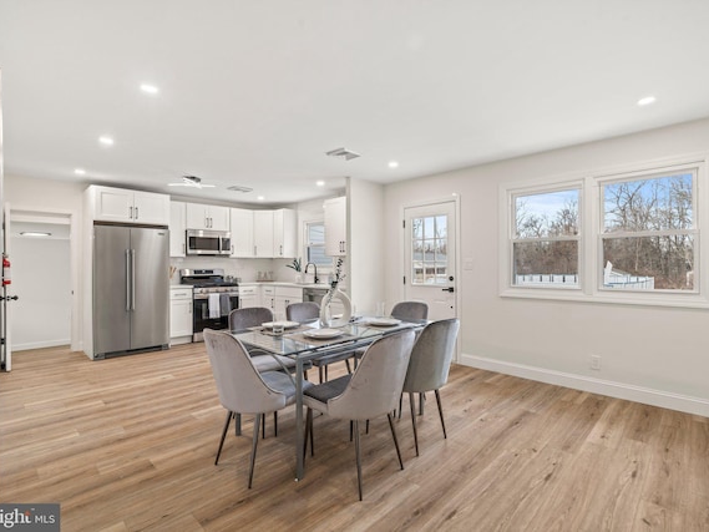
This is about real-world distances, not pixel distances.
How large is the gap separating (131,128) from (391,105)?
2.31 metres

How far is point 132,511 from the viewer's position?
6.70ft

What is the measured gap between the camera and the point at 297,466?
2282mm

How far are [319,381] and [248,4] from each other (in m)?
2.98

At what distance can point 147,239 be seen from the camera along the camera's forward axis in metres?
5.54

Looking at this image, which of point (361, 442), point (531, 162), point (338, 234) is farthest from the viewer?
point (338, 234)

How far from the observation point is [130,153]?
4.14 m

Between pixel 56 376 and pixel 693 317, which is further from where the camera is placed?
pixel 56 376

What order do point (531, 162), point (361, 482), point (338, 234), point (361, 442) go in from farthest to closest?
1. point (338, 234)
2. point (531, 162)
3. point (361, 442)
4. point (361, 482)

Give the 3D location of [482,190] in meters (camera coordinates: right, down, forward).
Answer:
(1.57, -0.92, 4.47)

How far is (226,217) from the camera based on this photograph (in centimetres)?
670

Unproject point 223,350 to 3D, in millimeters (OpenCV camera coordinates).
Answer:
(-740, 483, 2163)

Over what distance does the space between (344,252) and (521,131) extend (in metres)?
2.86

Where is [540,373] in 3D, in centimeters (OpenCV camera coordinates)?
(202, 116, 394)

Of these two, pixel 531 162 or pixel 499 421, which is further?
pixel 531 162

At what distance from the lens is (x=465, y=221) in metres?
4.63

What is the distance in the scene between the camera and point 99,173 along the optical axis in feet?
16.5

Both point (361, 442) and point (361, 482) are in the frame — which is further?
point (361, 442)

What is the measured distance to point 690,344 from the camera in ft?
10.0

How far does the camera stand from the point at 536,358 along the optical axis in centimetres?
399

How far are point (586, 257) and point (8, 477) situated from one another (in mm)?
4833

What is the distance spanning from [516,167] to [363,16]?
2.94 m

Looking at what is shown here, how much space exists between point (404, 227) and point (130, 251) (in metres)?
3.88
